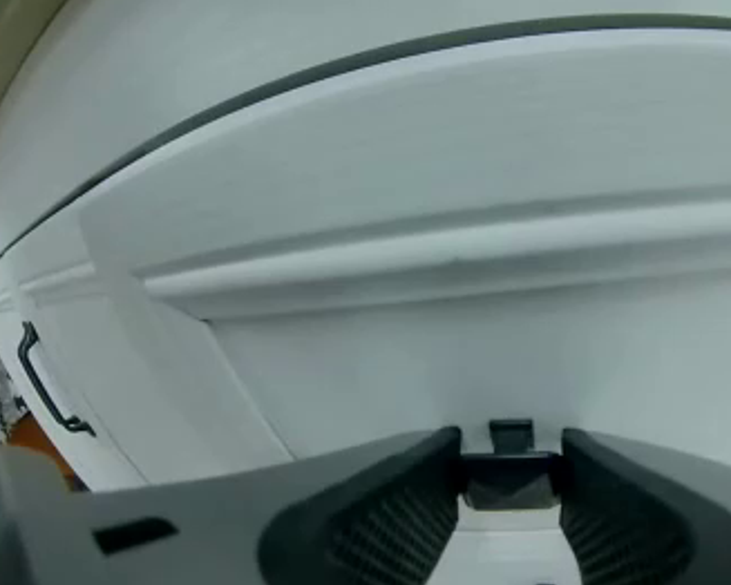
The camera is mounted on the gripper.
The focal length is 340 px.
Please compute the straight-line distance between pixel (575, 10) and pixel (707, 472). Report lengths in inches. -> They're about 4.7 in apart.
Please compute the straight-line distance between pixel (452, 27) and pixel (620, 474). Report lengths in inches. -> They're about 4.7 in apart.
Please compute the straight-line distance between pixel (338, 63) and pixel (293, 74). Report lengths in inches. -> They're about 0.5 in apart.
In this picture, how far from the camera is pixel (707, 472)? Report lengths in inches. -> The depth is 1.9 in.
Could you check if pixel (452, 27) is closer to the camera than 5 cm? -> no
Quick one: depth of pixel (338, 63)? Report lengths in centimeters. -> The camera is 8.5 cm from pixel (338, 63).
